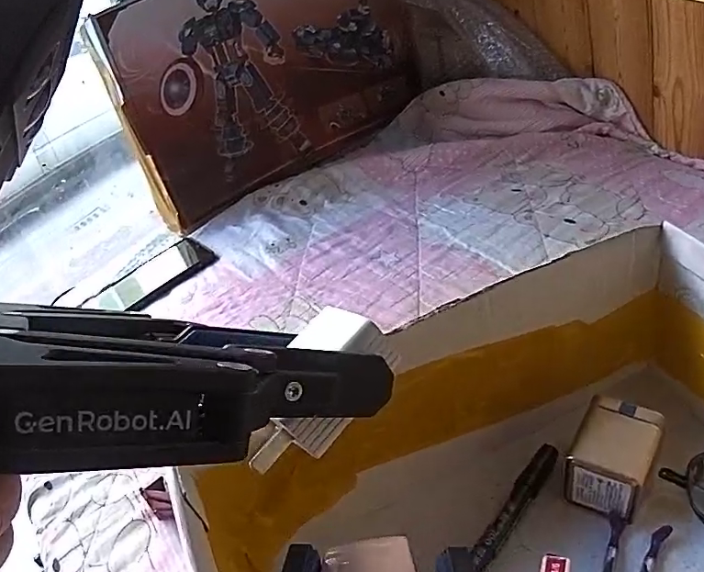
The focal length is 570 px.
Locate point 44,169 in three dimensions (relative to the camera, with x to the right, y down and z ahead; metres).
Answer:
(-2.282, -0.990, 3.767)

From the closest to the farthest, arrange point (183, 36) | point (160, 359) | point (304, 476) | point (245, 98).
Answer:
point (160, 359), point (304, 476), point (183, 36), point (245, 98)

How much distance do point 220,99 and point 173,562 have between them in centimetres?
58.3

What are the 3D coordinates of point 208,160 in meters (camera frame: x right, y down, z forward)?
(-0.189, -0.174, 0.729)

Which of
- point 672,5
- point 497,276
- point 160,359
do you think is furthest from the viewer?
point 672,5

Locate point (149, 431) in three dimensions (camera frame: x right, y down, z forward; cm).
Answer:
(-3.6, 2.4, 9.2)

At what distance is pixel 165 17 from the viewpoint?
63.0 centimetres

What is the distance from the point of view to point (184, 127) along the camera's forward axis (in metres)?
0.70

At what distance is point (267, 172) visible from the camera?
2.577 feet

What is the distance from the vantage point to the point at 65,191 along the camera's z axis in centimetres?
367.3

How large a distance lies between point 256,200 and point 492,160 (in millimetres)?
303

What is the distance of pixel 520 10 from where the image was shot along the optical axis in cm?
72.9

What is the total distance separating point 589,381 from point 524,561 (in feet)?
0.43

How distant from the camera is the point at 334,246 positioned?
1.975 ft

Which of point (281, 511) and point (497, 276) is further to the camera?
point (497, 276)

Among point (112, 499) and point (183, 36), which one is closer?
point (112, 499)

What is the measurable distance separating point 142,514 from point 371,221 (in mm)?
393

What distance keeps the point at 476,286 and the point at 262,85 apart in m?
0.44

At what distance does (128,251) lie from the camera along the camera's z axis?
756 millimetres

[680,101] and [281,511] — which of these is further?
[680,101]

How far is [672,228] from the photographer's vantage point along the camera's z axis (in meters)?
0.29

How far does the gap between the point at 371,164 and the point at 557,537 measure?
1.740 feet

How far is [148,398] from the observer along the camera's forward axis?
3.61 inches
